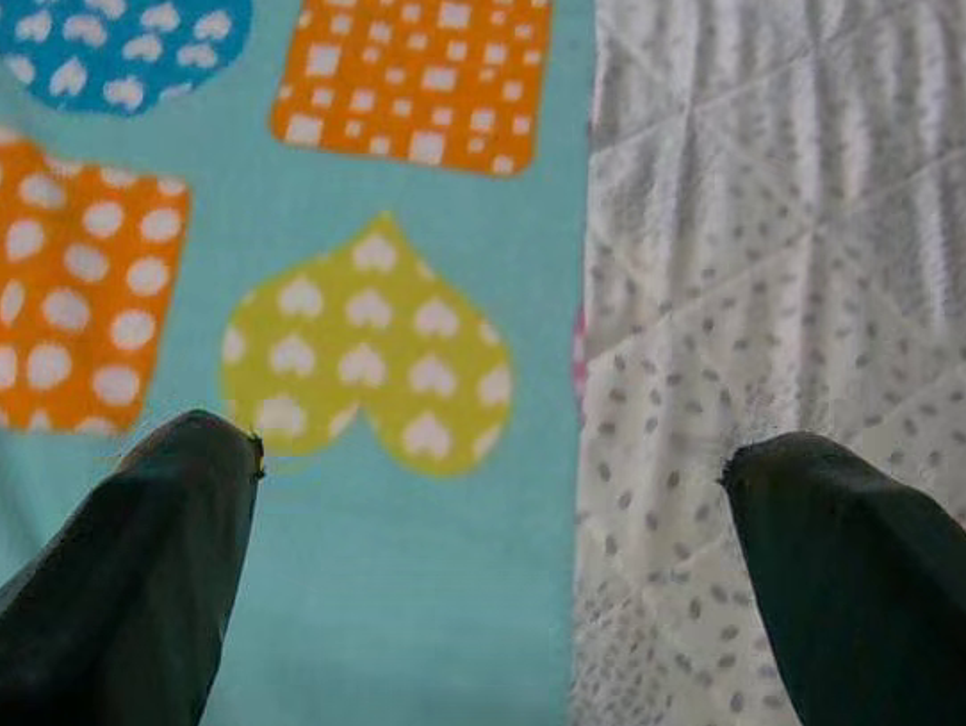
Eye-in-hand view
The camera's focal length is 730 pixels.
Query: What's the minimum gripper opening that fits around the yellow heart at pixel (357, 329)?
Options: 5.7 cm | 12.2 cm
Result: 12.2 cm
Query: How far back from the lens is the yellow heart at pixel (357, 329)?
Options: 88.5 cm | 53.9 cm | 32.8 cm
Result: 32.8 cm
